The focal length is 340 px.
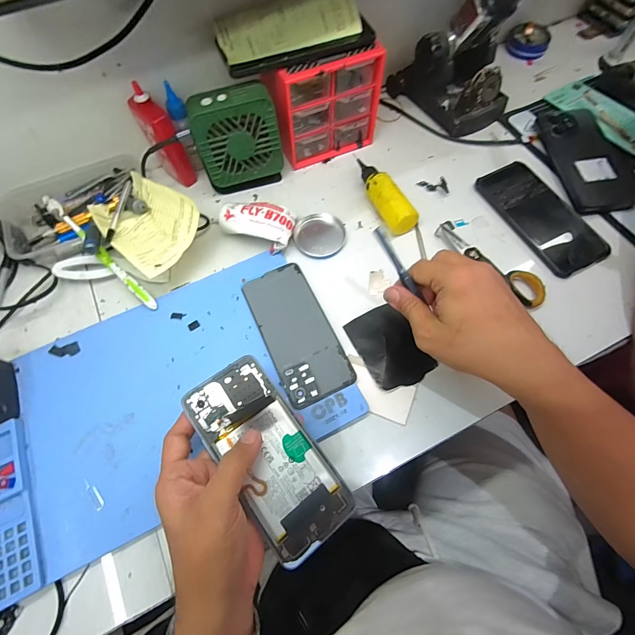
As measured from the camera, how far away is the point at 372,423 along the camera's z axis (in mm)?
337

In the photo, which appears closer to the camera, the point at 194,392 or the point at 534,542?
the point at 194,392

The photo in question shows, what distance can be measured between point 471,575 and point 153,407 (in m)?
0.382

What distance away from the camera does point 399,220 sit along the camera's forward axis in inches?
15.79

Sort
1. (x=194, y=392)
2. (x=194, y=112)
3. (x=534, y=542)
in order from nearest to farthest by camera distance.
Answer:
(x=194, y=392) < (x=194, y=112) < (x=534, y=542)

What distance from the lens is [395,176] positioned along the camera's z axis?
0.473 meters

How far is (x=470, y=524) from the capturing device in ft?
1.437

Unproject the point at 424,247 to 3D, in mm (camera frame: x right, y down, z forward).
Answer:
(132, -86, 421)

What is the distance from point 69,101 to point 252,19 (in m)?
0.225

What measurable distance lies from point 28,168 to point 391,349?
48.5 centimetres

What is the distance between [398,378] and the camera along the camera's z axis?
35.3 centimetres

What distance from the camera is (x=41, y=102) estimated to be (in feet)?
1.239

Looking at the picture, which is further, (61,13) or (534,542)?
(534,542)

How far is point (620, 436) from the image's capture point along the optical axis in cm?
25.3

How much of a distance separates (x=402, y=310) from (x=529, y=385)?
0.119 meters

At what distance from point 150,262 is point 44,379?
0.164m

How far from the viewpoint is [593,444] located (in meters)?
0.252

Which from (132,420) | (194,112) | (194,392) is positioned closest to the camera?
(194,392)

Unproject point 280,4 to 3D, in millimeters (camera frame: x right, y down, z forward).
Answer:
(-41, -343, 374)

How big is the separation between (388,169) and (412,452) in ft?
1.224

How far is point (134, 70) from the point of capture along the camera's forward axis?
15.14 inches

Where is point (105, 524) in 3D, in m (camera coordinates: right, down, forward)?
(-0.188, 0.184, 0.296)

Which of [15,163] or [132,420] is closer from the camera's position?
[132,420]
